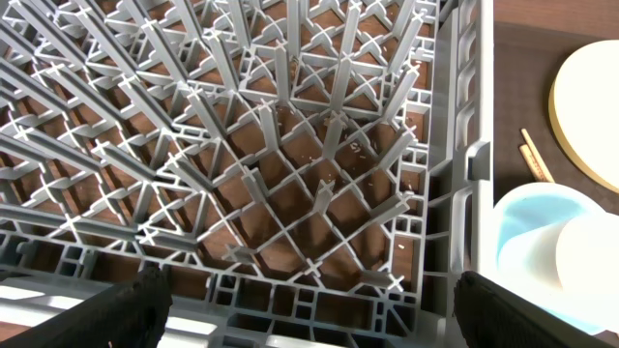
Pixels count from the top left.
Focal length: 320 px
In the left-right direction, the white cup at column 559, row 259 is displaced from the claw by 16.4 cm to the right.
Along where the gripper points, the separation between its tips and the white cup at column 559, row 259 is 8.9 cm.
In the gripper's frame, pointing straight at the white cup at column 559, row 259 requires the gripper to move down.
